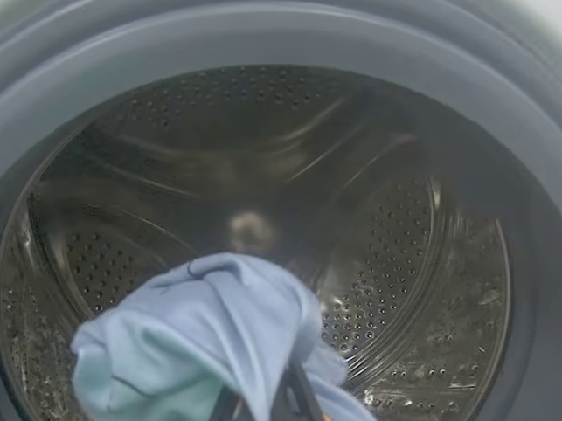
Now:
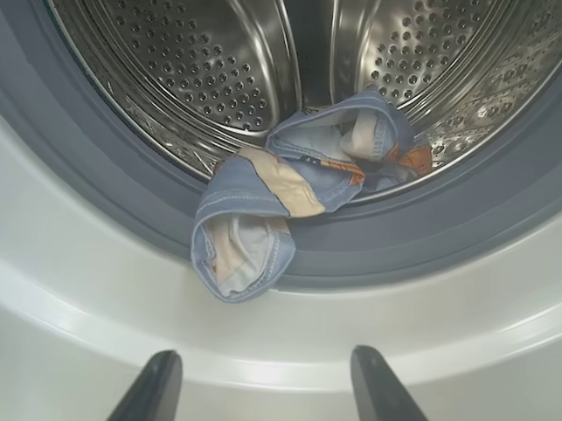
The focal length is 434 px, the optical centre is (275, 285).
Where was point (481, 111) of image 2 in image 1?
[418, 373]
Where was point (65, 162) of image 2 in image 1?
out of view
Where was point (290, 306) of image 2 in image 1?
out of view
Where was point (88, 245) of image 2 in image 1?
out of view
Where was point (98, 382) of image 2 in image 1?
out of view
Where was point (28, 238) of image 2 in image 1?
out of view
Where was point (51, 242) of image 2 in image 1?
out of view
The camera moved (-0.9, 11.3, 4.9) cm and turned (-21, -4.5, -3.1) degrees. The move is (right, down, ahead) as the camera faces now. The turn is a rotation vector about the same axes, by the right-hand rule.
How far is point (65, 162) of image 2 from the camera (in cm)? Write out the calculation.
In image 1: out of view, so can't triangulate
Depth by eye ~ 20.6 cm
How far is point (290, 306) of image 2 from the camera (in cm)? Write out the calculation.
In image 1: out of view, so can't triangulate
Depth by eye ~ 27.1 cm
